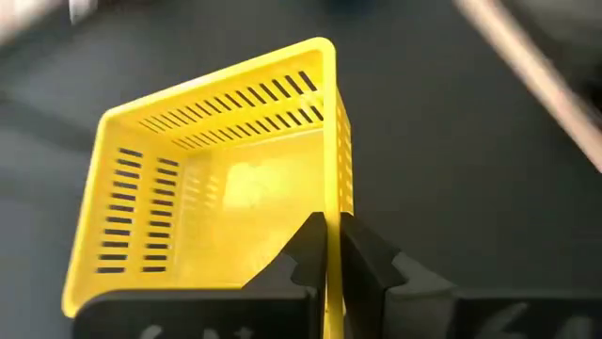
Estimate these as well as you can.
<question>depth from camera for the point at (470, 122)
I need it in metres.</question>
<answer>0.24</answer>
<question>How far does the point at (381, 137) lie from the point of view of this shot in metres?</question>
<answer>0.26</answer>
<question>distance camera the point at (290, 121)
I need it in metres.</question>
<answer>0.17</answer>
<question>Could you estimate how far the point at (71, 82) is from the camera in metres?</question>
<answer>0.38</answer>
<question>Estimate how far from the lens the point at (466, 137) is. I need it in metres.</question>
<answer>0.24</answer>
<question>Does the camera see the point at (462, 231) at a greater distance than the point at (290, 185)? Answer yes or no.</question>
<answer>Yes.</answer>
